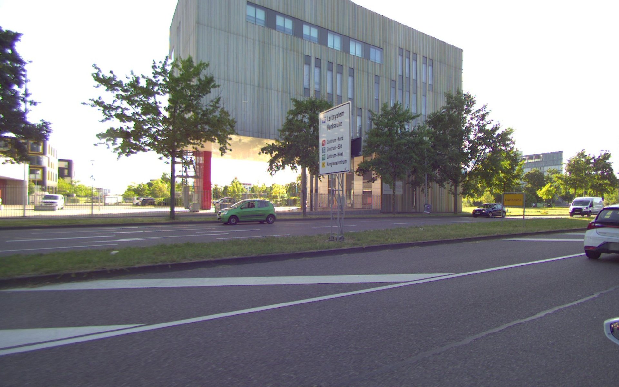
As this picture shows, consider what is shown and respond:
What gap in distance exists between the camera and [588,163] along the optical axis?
5793cm

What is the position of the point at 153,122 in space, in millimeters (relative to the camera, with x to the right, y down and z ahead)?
(-9118, -4080, 18257)

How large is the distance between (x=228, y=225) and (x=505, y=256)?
39.1 ft

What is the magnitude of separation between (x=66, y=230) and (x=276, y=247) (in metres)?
11.2

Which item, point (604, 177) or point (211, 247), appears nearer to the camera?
point (211, 247)

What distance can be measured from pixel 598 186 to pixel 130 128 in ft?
238

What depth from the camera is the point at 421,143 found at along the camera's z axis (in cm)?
2847

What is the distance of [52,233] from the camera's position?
1195 cm

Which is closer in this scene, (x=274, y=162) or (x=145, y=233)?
(x=145, y=233)

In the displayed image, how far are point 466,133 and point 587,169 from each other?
106ft

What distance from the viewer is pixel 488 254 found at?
8.16 meters

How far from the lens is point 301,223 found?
17.3m

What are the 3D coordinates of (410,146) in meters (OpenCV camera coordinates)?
(9.04, -4.36, 29.16)

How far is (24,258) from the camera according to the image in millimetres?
5891

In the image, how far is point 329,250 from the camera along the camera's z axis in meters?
8.00

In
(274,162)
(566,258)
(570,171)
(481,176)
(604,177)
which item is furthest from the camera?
(604,177)

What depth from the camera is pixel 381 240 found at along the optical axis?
9.21 meters

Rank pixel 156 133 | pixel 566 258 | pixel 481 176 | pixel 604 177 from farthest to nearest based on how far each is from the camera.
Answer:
pixel 604 177 → pixel 481 176 → pixel 156 133 → pixel 566 258

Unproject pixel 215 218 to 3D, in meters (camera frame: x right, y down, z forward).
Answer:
(-6.20, 1.40, 20.50)

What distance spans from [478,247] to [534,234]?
552 centimetres

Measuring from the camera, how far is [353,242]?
8.85 m

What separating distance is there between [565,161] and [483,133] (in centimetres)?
3032

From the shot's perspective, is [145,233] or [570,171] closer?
[145,233]
